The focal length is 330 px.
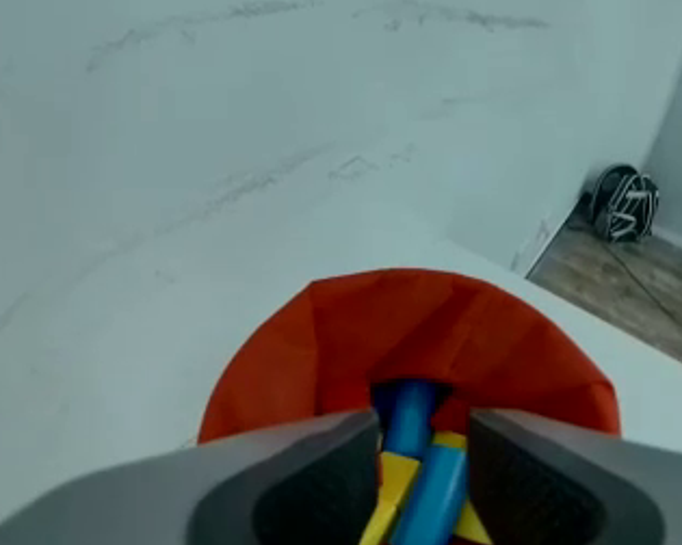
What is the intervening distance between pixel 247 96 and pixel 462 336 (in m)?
0.192

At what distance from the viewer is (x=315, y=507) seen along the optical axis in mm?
84

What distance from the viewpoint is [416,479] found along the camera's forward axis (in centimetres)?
16.2

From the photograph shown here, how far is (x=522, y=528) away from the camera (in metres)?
0.070

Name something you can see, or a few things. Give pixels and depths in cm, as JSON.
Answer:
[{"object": "red liner", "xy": [373, 334], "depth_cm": 18.6}, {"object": "blue block", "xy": [425, 494], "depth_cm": 15.1}]

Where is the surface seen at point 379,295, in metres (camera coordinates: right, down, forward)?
(0.021, 0.013, 0.182)

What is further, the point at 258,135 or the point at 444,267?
the point at 444,267

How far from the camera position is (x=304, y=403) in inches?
6.10

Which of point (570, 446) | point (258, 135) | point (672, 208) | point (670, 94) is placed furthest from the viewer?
point (672, 208)

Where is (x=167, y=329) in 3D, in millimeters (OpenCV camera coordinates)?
(-124, 41, 229)

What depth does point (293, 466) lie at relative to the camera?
3.18 inches

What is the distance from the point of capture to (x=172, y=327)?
0.231 metres

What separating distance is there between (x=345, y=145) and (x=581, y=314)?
1.174 ft

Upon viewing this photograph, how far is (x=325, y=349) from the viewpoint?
0.179 m

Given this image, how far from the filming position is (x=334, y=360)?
185 millimetres

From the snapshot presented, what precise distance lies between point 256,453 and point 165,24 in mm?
189

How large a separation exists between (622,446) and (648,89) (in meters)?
2.251

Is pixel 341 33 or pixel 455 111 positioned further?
pixel 455 111
